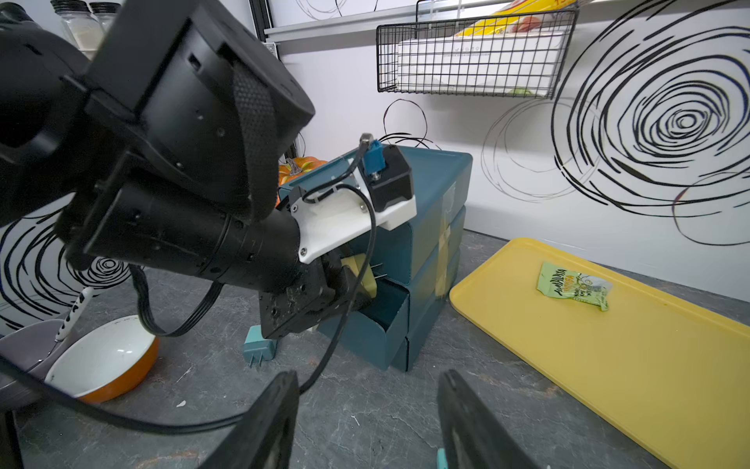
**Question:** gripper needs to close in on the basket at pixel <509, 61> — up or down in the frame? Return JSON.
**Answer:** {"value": "up"}

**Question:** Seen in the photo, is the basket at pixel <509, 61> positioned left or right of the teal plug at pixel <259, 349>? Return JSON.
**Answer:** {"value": "right"}

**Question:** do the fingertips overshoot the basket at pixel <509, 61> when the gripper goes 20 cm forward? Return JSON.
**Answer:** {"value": false}

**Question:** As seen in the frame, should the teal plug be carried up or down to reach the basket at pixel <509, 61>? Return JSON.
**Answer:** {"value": "up"}

